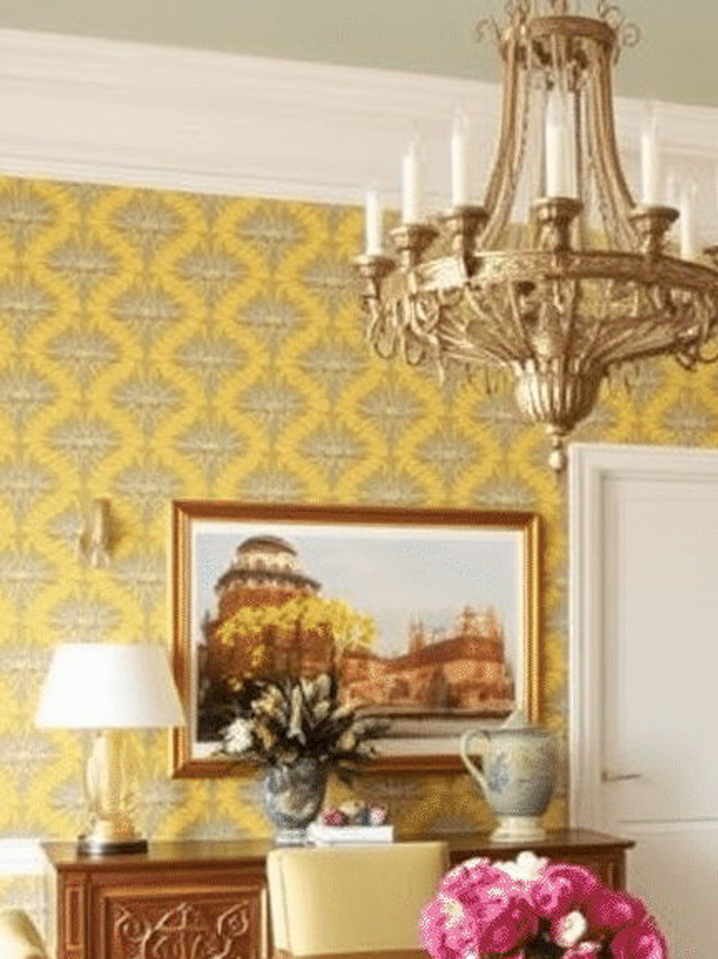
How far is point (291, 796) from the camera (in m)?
5.387
